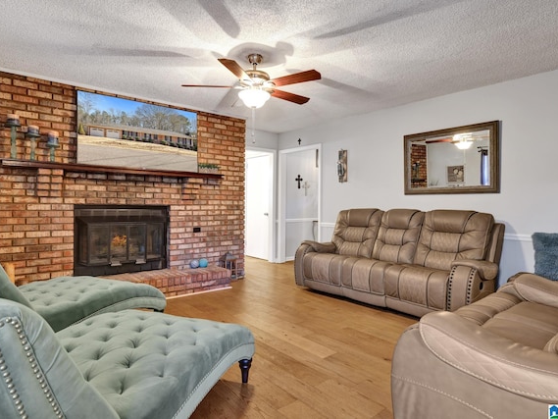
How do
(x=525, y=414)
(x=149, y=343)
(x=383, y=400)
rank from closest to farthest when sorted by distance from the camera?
1. (x=525, y=414)
2. (x=149, y=343)
3. (x=383, y=400)

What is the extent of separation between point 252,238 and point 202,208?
7.49 ft

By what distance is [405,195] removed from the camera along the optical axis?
4.49m

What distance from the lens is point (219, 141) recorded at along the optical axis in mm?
4861

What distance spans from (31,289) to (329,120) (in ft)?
14.3

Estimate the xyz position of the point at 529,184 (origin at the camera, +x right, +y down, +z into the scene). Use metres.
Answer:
(2.53, -0.25, 3.50)

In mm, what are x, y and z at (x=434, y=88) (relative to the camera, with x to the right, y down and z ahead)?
(1749, -1356, 3856)

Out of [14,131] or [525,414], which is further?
[14,131]

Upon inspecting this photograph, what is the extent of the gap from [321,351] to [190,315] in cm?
141

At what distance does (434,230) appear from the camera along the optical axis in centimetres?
380

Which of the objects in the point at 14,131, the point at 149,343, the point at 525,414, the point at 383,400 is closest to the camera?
the point at 525,414

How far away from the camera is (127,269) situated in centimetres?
408

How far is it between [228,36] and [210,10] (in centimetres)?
37

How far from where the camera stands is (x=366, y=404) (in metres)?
1.85

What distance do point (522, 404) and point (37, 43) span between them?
378 centimetres

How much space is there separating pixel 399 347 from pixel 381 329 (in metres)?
1.72

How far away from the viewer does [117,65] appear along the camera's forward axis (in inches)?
126

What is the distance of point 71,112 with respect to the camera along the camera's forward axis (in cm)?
367

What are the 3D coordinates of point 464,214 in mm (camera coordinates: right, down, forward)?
(1952, 51, 3627)

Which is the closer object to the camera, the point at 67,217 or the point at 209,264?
the point at 67,217

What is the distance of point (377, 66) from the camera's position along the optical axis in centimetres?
322

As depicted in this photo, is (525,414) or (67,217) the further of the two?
(67,217)

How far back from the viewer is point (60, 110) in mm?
3604
